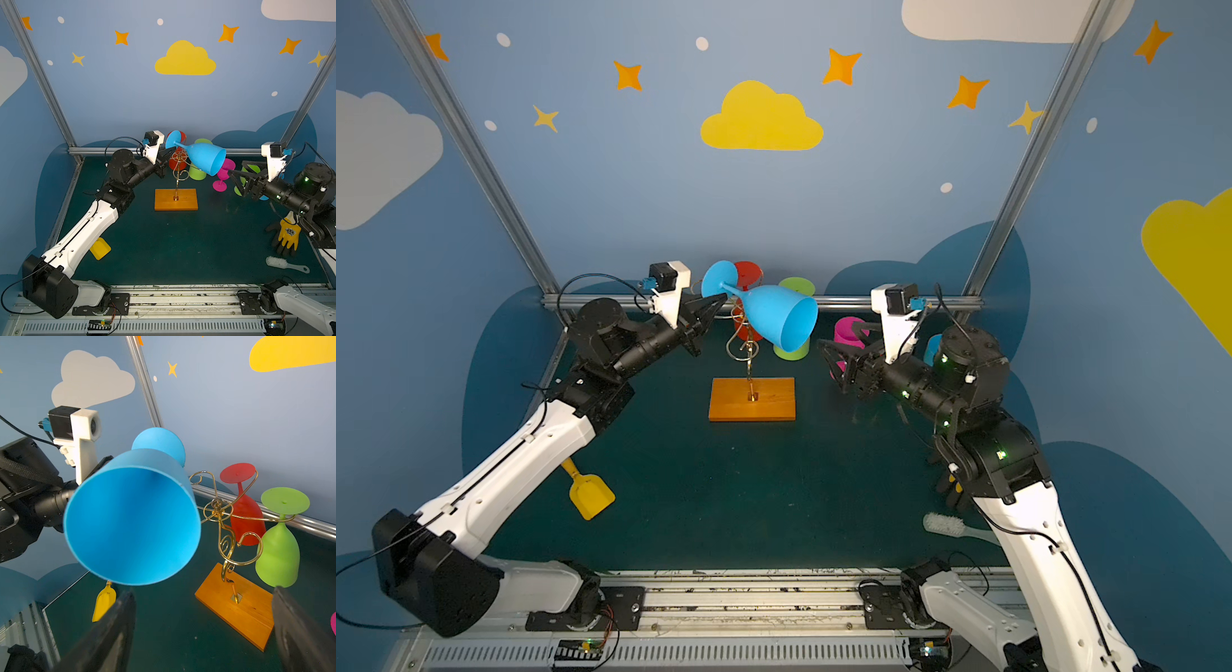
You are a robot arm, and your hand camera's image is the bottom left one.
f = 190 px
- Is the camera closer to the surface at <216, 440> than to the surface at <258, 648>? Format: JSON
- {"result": false}
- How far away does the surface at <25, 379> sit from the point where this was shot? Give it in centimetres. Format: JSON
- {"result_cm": 63}
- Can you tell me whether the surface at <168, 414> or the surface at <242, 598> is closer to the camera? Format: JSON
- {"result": "surface at <242, 598>"}
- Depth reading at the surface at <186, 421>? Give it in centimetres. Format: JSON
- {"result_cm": 78}
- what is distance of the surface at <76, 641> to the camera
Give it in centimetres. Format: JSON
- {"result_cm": 63}
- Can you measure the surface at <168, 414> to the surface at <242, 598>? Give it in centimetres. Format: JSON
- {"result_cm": 75}
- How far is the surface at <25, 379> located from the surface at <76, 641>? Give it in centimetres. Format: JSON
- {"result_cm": 75}
